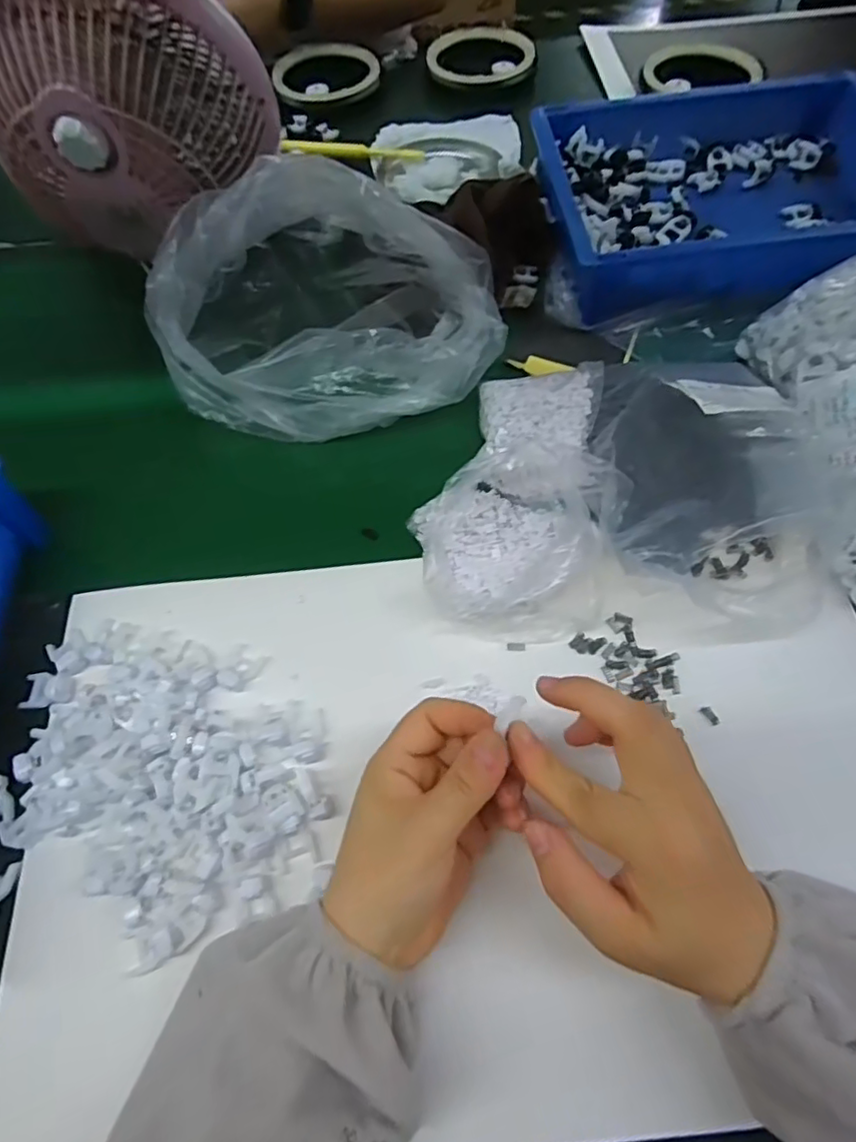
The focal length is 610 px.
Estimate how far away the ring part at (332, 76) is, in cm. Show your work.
Edge pixels: (272, 81), (381, 71)
Actual size ≈ 12.9 cm
Size in the image = √((381 − 272)² + (81 − 71)²) = 109 px
Distance = focal length × actual size ÷ size in the image = 610 × 12.9 ÷ 109 = 72.2 cm
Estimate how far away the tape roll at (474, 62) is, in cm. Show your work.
Edge pixels: (426, 63), (537, 54)
Actual size ≈ 13.2 cm
Size in the image = √((537 − 426)² + (63 − 54)²) = 111 px
Distance = focal length × actual size ÷ size in the image = 610 × 13.2 ÷ 111 = 72.5 cm
